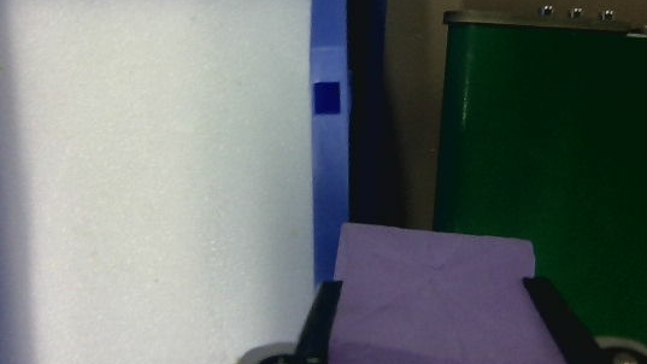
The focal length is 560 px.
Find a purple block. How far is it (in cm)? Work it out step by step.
Position in the image: (437, 320)
Opposite edges: (337, 311), (536, 311)
Apparent span = 536 - 337 = 199 px
Actual span ≈ 4.8 cm
Depth = focal length * actual span / apparent span = 560 * 4.8 / 199 = 13.5 cm
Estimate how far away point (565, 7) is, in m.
0.317
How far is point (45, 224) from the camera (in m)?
0.279
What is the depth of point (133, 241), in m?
0.282
